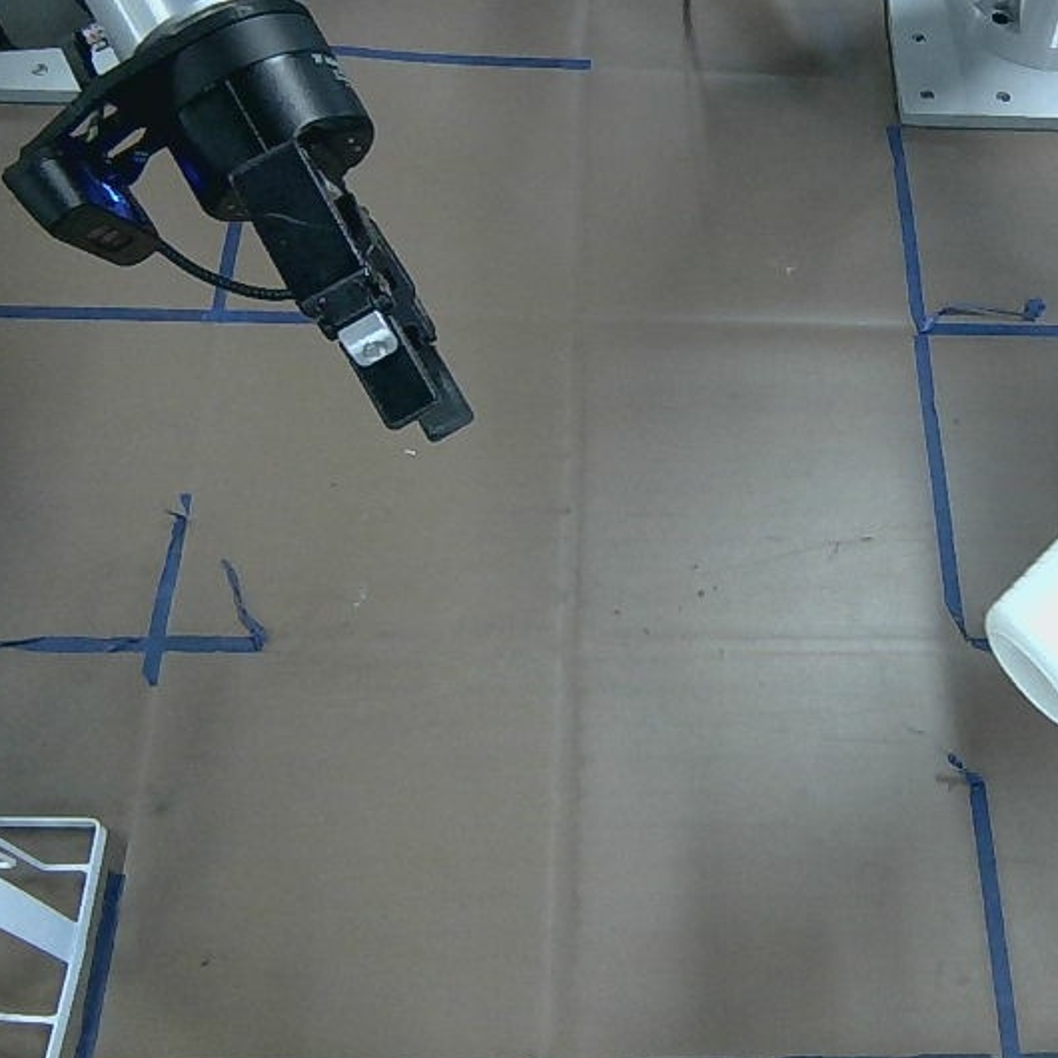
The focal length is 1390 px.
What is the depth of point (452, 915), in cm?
77.0
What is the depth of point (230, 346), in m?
0.950
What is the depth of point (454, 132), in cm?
104.6
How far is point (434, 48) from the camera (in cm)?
109.5
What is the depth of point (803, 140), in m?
1.061
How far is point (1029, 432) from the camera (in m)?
0.944
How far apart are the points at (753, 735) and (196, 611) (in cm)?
34.9
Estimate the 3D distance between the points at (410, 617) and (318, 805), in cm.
12.4
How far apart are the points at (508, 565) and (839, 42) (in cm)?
51.8
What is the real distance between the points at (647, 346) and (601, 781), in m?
0.304
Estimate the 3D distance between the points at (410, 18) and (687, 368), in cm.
39.1
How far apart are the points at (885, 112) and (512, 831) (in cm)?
61.5
